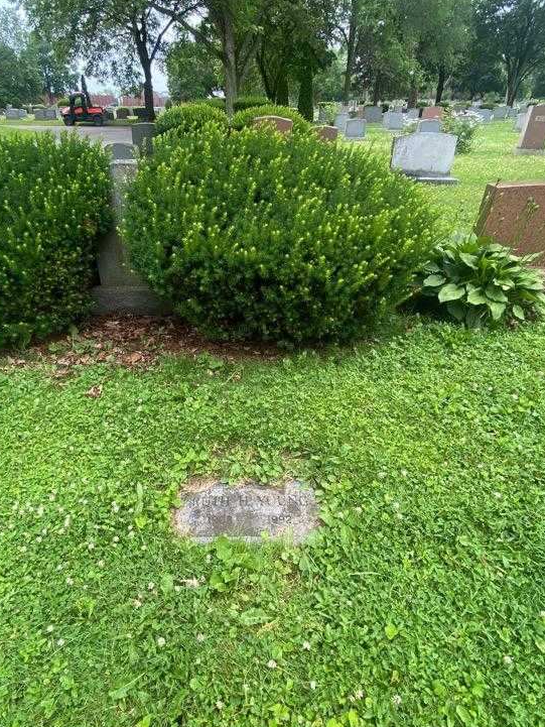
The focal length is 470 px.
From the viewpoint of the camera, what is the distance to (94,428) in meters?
3.01

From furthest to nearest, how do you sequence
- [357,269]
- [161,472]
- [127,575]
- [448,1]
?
[448,1] > [357,269] > [161,472] > [127,575]

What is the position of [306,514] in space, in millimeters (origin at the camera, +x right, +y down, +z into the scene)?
(178, 807, 2468)

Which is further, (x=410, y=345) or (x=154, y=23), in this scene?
(x=154, y=23)

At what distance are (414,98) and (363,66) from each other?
586 cm

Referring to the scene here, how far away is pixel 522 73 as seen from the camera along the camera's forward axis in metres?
45.9

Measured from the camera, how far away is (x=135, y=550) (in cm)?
225

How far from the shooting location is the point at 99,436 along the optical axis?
9.66 feet

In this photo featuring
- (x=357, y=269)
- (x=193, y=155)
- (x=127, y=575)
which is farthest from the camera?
(x=193, y=155)

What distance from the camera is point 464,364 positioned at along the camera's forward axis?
3648mm

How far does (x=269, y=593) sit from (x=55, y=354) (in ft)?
9.06

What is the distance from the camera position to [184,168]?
3829mm

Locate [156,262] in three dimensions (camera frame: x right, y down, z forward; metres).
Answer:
(-0.86, -0.74, 3.45)

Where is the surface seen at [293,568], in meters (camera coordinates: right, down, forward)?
(0.10, 0.99, 2.22)

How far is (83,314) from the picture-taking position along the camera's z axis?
13.6 ft

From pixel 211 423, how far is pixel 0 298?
1980mm

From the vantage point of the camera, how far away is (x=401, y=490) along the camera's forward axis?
8.45 feet

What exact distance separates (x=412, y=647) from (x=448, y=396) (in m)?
1.80

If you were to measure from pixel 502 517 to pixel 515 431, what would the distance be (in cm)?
75

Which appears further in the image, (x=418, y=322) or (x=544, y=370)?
(x=418, y=322)

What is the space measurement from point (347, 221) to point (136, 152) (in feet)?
6.81

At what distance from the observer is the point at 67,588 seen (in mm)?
2071

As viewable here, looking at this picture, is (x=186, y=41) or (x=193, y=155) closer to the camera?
(x=193, y=155)
